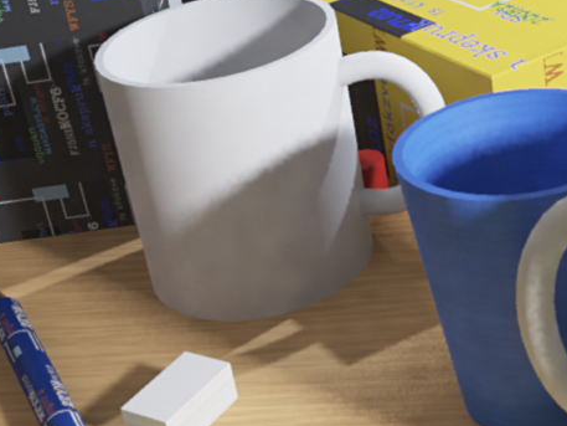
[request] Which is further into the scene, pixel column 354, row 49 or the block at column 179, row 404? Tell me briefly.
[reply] Pixel column 354, row 49, I'd say.
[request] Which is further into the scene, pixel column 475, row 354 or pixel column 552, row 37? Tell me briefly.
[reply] Pixel column 552, row 37, I'd say.
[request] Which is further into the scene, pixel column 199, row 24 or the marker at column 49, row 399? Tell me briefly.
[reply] Pixel column 199, row 24, I'd say.
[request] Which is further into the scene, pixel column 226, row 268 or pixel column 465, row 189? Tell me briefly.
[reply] Pixel column 226, row 268, I'd say.
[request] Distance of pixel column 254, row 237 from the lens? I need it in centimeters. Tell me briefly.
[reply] Looks like 48.8 cm.
